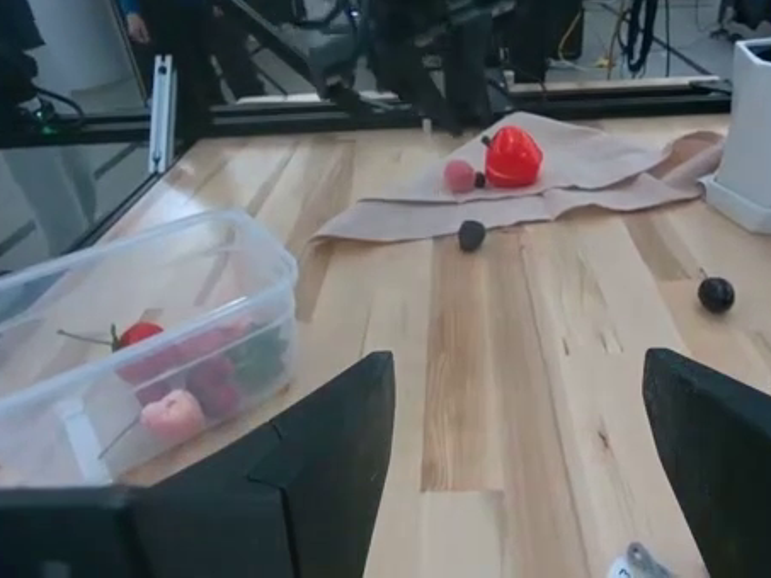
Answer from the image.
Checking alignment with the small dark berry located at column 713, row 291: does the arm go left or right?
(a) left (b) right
(b)
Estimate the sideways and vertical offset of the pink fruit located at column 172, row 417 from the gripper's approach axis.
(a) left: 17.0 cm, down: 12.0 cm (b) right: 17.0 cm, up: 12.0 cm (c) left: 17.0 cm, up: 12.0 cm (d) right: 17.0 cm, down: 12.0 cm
(a)
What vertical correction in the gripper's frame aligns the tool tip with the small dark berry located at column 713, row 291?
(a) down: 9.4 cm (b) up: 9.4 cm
(a)
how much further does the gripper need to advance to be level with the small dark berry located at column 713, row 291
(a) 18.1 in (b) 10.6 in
(b)
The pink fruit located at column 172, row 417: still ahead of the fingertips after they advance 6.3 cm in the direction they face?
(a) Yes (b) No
(a)
